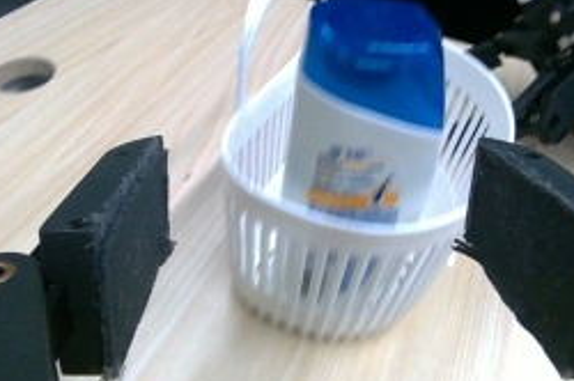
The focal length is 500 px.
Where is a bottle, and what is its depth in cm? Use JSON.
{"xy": [368, 102], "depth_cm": 17.7}
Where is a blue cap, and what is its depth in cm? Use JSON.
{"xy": [375, 53], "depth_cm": 16.9}
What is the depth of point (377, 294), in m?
0.218
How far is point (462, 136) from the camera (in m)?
0.285
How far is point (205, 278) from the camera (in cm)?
27.5
